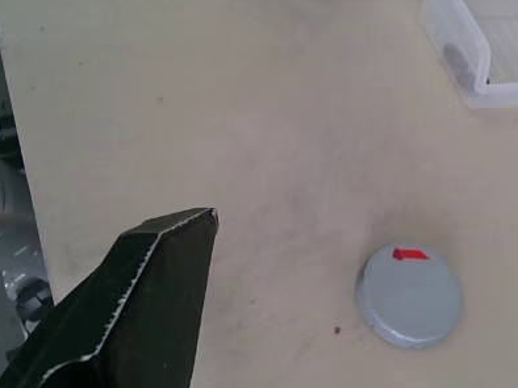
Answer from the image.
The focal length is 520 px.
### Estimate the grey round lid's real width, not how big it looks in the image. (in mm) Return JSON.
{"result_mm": 47}

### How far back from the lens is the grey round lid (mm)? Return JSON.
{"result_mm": 229}

